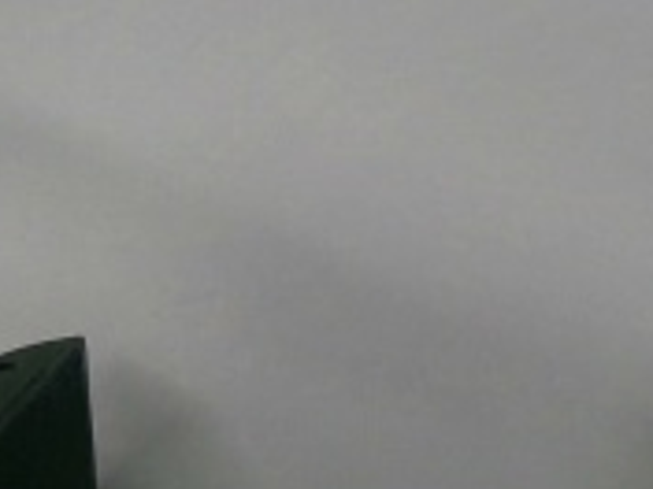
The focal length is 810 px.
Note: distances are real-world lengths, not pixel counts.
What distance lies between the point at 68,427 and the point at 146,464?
2.3 centimetres

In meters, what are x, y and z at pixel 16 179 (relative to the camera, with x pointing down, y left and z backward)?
(-0.010, 0.048, -0.126)

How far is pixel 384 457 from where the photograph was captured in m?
0.100

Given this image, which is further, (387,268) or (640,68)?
(640,68)

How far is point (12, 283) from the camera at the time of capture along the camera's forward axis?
11.6 cm

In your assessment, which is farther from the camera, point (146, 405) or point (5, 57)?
point (5, 57)

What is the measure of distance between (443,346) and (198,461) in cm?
3.6

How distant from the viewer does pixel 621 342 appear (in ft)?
0.360

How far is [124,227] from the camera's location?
0.121 meters

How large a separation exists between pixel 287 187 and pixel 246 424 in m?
0.039

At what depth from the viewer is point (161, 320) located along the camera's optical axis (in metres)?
0.112

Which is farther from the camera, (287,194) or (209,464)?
(287,194)

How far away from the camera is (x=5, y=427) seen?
0.068 metres

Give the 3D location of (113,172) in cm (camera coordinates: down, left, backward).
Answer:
(-1.1, 3.3, -12.7)

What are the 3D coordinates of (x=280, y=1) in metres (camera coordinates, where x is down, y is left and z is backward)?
(-0.043, 0.008, -0.150)

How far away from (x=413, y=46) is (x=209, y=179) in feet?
0.146

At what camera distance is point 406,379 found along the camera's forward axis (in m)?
0.107

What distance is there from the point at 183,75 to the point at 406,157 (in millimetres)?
41

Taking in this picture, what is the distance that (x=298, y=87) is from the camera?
138 millimetres

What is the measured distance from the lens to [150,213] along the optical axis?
0.123 meters

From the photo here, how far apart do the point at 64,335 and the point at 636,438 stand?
0.078 metres
